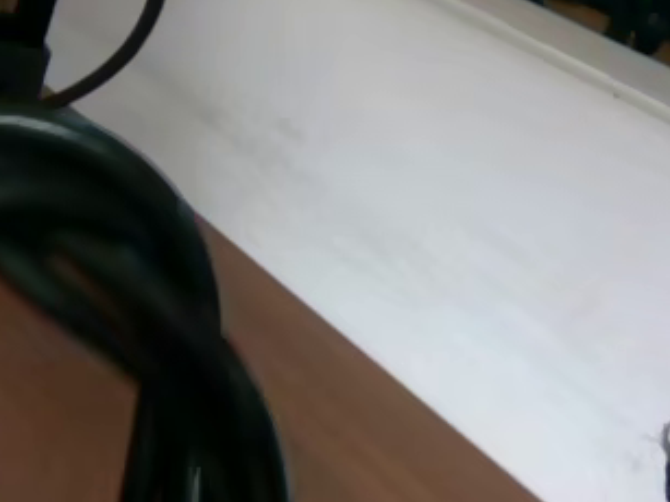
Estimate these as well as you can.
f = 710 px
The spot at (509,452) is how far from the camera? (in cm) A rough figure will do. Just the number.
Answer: 70
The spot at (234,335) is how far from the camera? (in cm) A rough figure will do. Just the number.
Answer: 74
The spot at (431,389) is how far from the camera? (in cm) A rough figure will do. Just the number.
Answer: 74
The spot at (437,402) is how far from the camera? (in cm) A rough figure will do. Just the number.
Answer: 74
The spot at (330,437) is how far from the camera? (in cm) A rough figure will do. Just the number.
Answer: 67
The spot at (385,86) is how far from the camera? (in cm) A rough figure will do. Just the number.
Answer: 68
